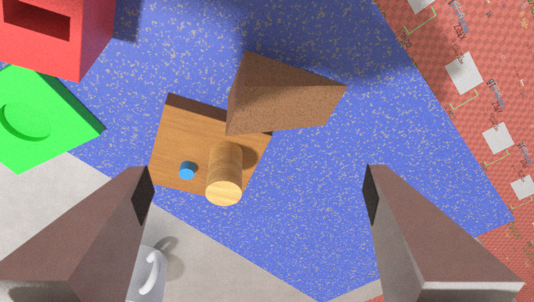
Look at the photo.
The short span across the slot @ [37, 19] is 16 mm.
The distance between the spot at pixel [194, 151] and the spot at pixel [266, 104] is 103 mm.
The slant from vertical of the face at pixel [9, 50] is 90°.
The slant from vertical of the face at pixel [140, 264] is 3°.
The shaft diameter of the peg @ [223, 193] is 32 mm.
